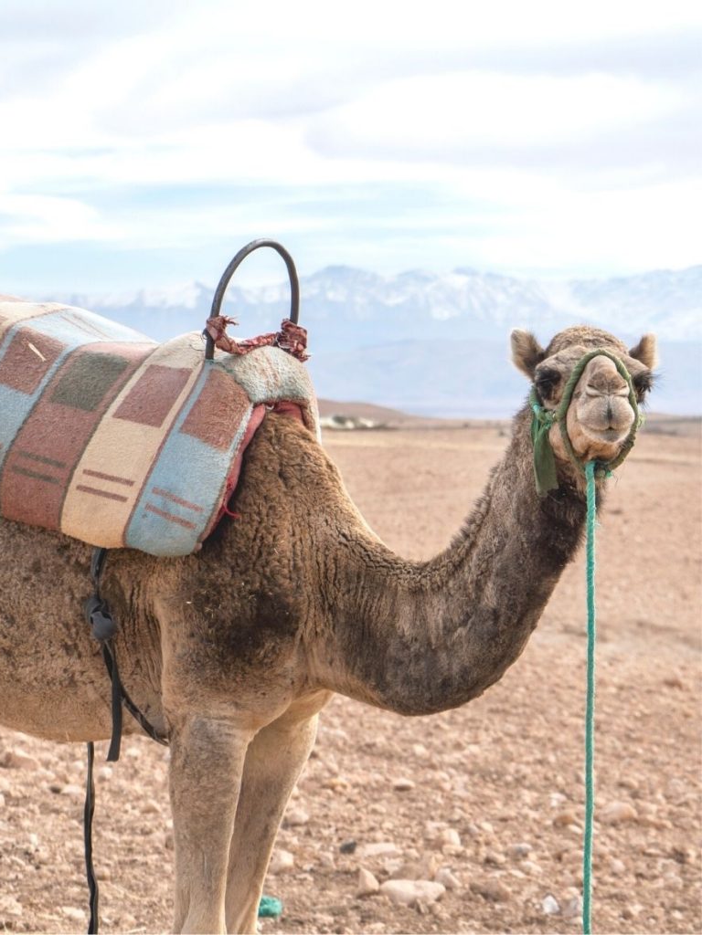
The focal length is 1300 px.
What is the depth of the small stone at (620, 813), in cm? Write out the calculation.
Edge pixels: (596, 818), (635, 808)
Actual span: about 24.7 cm
Span in the image = sqrt((635 - 596)^2 + (818 - 808)^2) = 40 px
Distance from the camera = focal length * actual span / span in the image = 1300 * 24.7 / 40 = 802.8 cm
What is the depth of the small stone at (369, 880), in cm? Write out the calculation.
Edge pixels: (363, 868), (363, 896)
Actual span: about 14.7 cm
Span in the image = 896 - 868 = 28 px
Distance from the camera = focal length * actual span / span in the image = 1300 * 14.7 / 28 = 682.5 cm
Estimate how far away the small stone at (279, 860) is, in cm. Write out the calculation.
Edge pixels: (279, 848), (279, 875)
Actual span: about 14.6 cm
Span in the image = 875 - 848 = 27 px
Distance from the camera = focal length * actual span / span in the image = 1300 * 14.6 / 27 = 703.0 cm
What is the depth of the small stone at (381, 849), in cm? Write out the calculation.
Edge pixels: (355, 852), (400, 849)
Actual span: about 24.6 cm
Span in the image = sqrt((400 - 355)^2 + (852 - 849)^2) = 45 px
Distance from the camera = focal length * actual span / span in the image = 1300 * 24.6 / 45 = 710.7 cm
